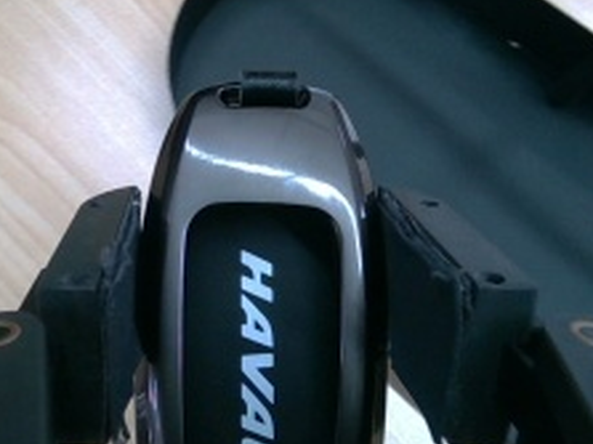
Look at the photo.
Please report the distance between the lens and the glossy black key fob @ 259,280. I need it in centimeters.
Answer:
8.9 cm
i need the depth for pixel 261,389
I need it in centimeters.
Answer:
8.7 cm
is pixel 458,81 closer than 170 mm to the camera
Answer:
No
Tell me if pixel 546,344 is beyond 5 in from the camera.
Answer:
No
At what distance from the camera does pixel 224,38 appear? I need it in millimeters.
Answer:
271 mm
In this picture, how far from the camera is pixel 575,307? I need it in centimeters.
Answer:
25.3 cm
